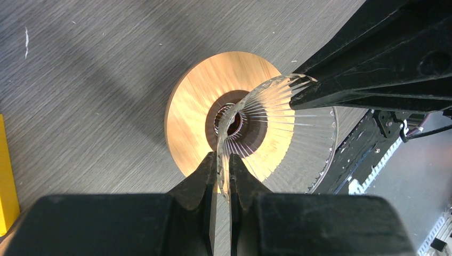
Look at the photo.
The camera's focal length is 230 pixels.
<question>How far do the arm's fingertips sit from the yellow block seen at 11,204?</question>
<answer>7.9 in away.</answer>
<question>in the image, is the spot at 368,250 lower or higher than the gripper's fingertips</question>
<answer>In the image, the spot at 368,250 appears lower than the gripper's fingertips.</answer>
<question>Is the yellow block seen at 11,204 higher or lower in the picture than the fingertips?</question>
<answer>The yellow block seen at 11,204 is lower in the picture.</answer>
